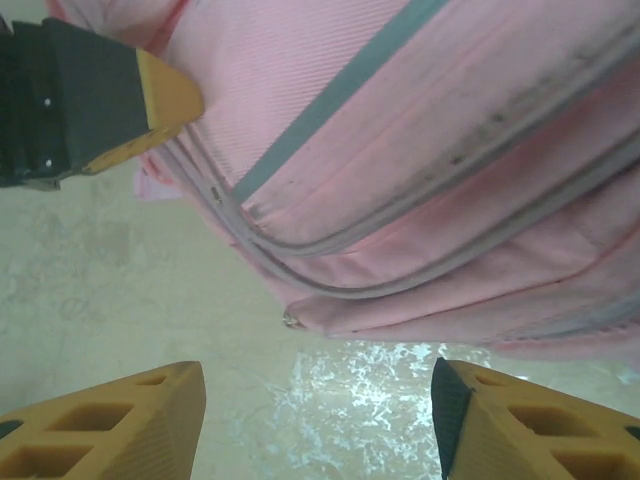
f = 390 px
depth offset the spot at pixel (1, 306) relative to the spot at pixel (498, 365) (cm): 24.0
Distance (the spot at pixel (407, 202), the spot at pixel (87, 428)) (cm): 12.0
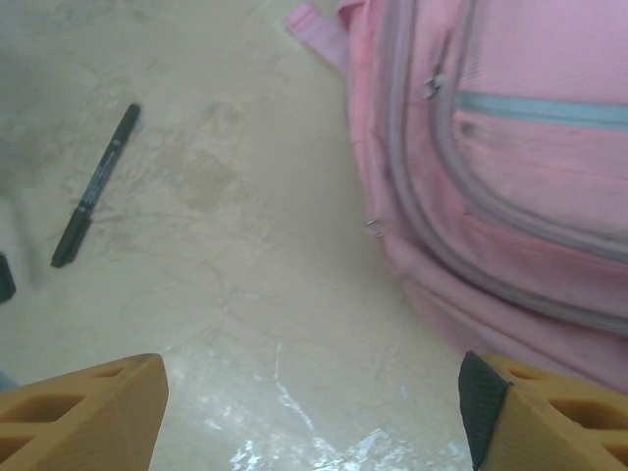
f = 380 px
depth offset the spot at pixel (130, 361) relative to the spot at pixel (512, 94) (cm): -8.0
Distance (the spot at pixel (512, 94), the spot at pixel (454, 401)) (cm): 17.1
